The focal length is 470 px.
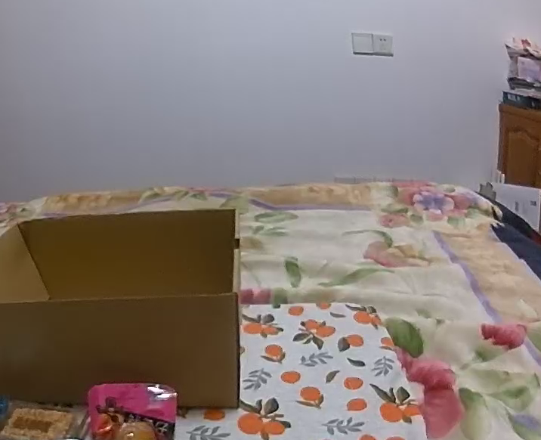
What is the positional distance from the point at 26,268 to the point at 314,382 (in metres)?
0.410

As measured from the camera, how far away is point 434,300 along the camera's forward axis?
669 mm

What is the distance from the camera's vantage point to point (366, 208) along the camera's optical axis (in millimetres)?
1083

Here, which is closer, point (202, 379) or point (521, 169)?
point (202, 379)

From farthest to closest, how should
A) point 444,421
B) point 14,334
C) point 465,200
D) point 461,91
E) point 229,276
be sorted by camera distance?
point 461,91 > point 465,200 > point 229,276 > point 444,421 > point 14,334

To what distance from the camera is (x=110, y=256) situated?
1.972 feet

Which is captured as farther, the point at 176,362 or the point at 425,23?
the point at 425,23

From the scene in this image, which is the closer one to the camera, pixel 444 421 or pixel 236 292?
pixel 236 292

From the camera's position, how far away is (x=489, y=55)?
1825mm

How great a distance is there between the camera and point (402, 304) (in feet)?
2.159

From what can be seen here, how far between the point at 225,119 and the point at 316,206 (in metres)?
0.934

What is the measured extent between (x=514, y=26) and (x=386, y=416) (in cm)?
202.8

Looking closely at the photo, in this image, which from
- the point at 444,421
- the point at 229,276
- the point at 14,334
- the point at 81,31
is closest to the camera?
the point at 14,334

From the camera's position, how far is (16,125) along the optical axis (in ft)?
5.973

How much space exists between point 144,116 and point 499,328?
163.8cm

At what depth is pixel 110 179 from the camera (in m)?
1.934

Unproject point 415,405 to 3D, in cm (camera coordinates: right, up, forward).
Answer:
(15.1, -17.4, 42.2)

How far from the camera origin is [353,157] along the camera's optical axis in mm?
1966

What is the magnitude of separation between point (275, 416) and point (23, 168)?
189.7 centimetres

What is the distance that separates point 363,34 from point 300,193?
1.031 meters

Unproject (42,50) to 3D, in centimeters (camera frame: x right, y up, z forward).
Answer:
(-91.3, 77.1, 173.1)

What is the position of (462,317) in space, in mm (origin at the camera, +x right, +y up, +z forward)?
(285, -126, 630)

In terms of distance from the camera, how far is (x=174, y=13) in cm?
173.9
